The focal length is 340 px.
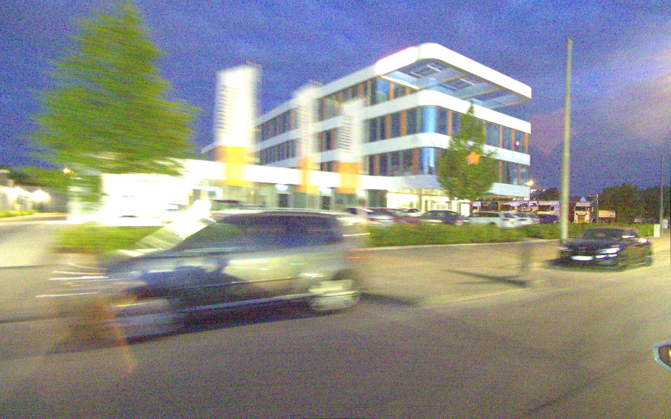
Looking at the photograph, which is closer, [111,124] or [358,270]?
[358,270]

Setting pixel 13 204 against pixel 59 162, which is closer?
pixel 59 162

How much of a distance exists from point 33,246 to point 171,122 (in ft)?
19.5

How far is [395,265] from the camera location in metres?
10.5

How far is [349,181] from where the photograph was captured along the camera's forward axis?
49.9ft

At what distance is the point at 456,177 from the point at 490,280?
721 inches

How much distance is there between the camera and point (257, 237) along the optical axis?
5.03 metres

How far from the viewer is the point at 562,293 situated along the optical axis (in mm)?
7542

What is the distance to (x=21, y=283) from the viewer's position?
711cm

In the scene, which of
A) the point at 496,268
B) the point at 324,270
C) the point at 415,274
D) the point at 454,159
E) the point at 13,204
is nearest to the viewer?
the point at 324,270

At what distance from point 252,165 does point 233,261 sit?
7.65 metres

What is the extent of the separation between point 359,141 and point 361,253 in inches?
390

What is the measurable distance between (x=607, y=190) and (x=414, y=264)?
192ft

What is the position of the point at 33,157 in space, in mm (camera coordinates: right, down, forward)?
(-9788, -1675, 11052)

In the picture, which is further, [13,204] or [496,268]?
[13,204]

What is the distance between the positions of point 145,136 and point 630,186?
63.9 m

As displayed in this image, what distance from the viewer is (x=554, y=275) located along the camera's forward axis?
33.5 feet

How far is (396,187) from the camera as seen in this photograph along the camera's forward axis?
31595 mm

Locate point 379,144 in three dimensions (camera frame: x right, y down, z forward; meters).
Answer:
(4.00, -6.40, 33.64)

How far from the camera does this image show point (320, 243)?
5.42 m

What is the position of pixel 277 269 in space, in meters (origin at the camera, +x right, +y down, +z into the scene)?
(-0.88, 0.80, 4.99)

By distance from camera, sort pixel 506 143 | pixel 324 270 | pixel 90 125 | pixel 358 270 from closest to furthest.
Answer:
pixel 324 270 < pixel 358 270 < pixel 90 125 < pixel 506 143

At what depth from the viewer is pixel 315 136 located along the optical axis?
13.4 meters
